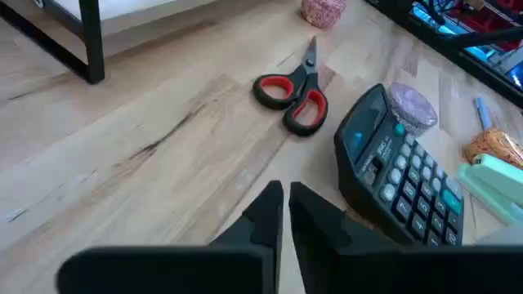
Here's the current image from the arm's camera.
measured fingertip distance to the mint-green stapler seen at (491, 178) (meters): 0.314
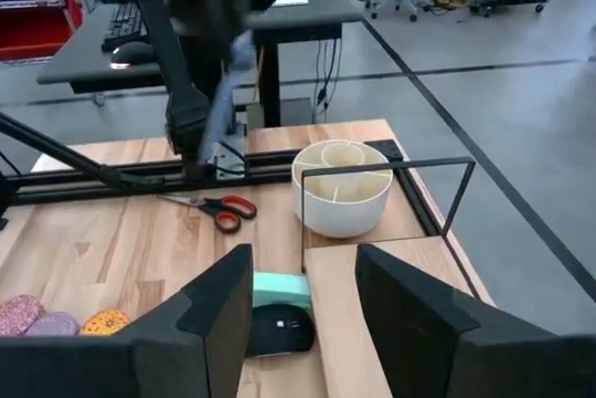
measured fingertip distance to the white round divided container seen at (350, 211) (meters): 0.418
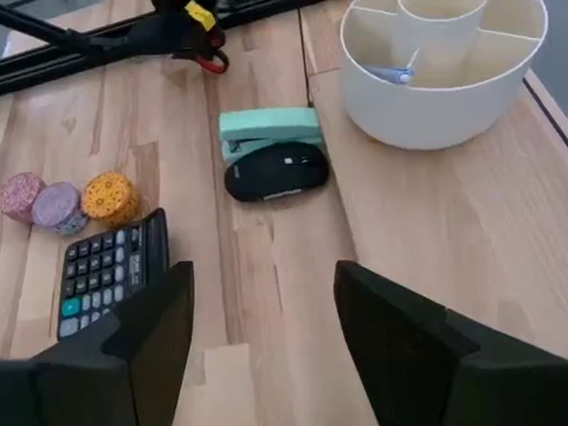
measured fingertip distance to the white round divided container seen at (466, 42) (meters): 0.295
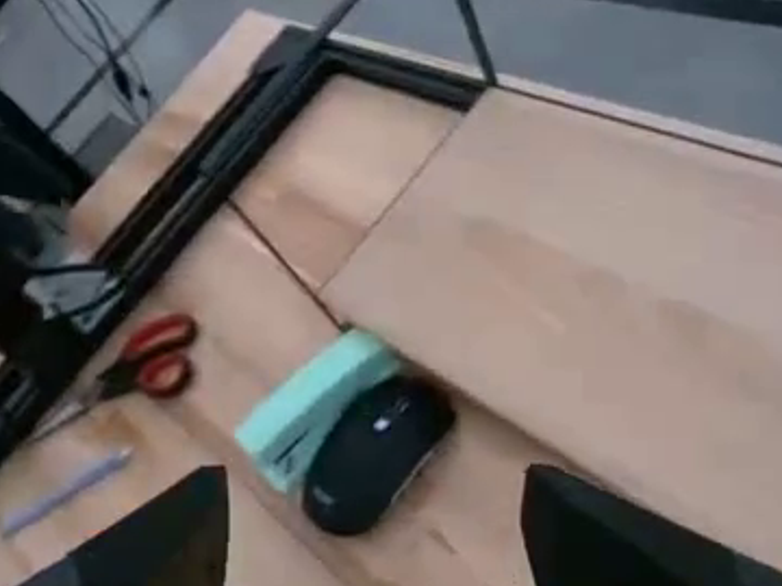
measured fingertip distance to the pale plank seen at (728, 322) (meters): 0.317
